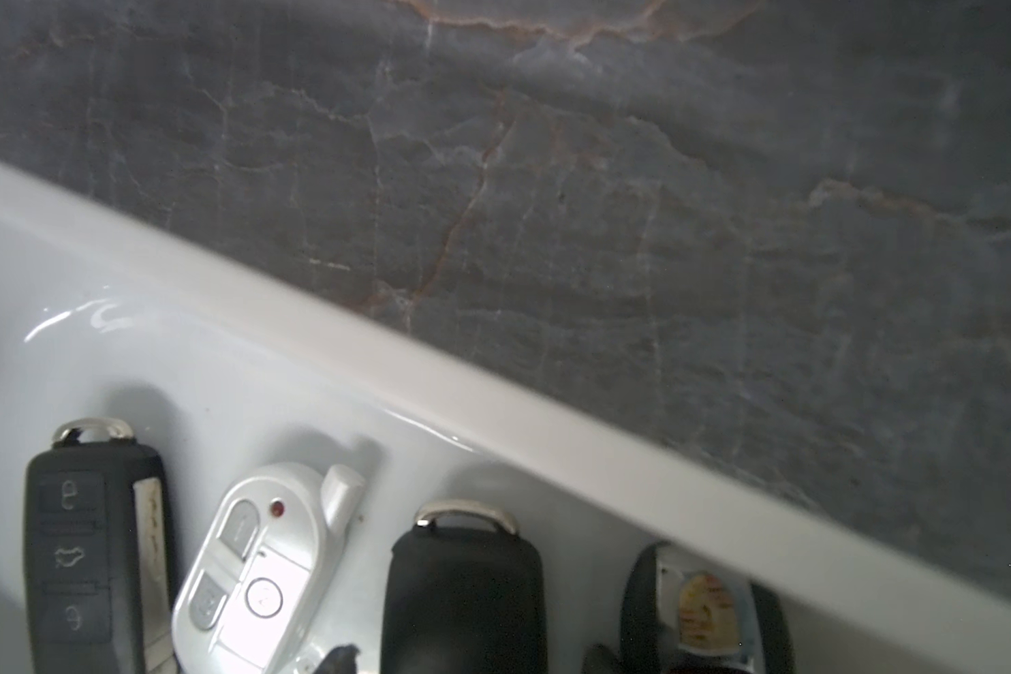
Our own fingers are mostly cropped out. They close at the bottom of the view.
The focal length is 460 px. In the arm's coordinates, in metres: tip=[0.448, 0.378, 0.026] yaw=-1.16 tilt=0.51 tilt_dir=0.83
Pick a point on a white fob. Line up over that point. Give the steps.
White fob: at (276, 538)
Spot straight below the gripper: (472, 657)
Error right in the image ≈ -0.046 m
Error up in the image ≈ 0.020 m
Image right, in the arm's axes = (cos(yaw), sin(yaw)) = (cos(-1.16), sin(-1.16)) = (0.399, -0.917)
Image up, in the arm's axes = (-sin(yaw), cos(yaw)) = (0.917, 0.399)
Move = error right × image right + error up × image up = -0.046 × (0.399, -0.917) + 0.020 × (0.917, 0.399) = (0.000, 0.050) m
Goal = tip + move = (0.448, 0.378) + (0.000, 0.050) = (0.448, 0.428) m
Length of the move = √(0.000² + 0.050²) = 0.050 m
Lined up to begin with (within 0.02 m)? 0.050 ≥ 0.02, so no
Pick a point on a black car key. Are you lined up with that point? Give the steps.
Black car key: at (99, 532)
Spot straight below the gripper: (472, 657)
Error right in the image ≈ -0.091 m
Error up in the image ≈ 0.020 m
Image right, in the arm's axes = (cos(yaw), sin(yaw)) = (cos(-1.16), sin(-1.16)) = (0.399, -0.917)
Image up, in the arm's axes = (-sin(yaw), cos(yaw)) = (0.917, 0.399)
Move = error right × image right + error up × image up = -0.091 × (0.399, -0.917) + 0.020 × (0.917, 0.399) = (-0.018, 0.091) m
Goal = tip + move = (0.448, 0.378) + (-0.018, 0.091) = (0.430, 0.469) m
Length of the move = √((-0.018)² + 0.091²) = 0.093 m
Lined up (within 0.02 m)? 0.093 ≥ 0.02, so no
